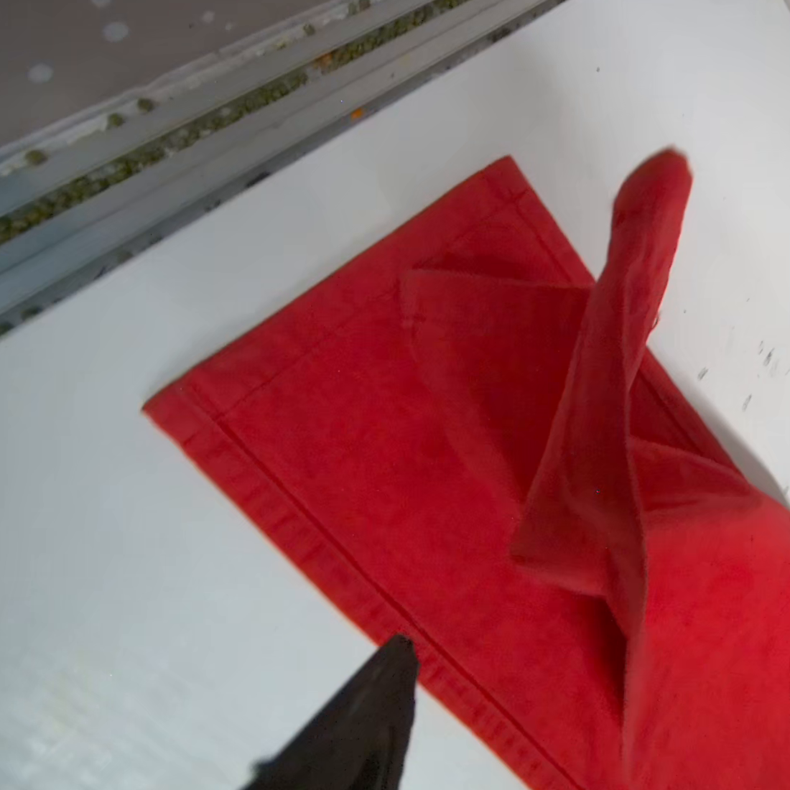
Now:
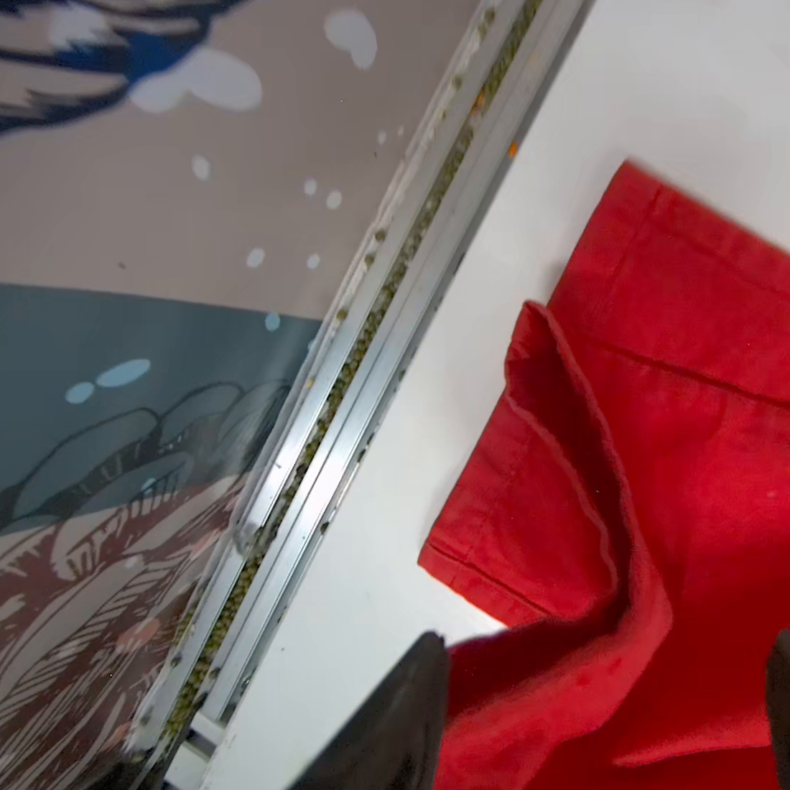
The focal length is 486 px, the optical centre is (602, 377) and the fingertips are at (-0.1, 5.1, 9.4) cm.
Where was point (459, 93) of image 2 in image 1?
[307, 39]
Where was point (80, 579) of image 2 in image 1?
out of view
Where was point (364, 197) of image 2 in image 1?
[154, 57]
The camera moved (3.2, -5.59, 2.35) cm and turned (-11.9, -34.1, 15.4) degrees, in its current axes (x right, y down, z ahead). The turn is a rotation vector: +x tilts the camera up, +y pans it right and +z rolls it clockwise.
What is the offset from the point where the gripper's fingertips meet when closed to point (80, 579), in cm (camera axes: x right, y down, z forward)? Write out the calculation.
Same point in image 1: out of view, so can't triangulate
Estimated depth ≈ 19.7 cm
Right of the camera ≈ -21.3 cm
Down from the camera ≈ 7.7 cm
Offset = (right, down, depth) − fingertips = (-21.3, 7.7, 19.7) − (-0.1, 5.1, 9.4) = (-21.2, 2.6, 10.3) cm
Would closing now pinch that exact spot? no
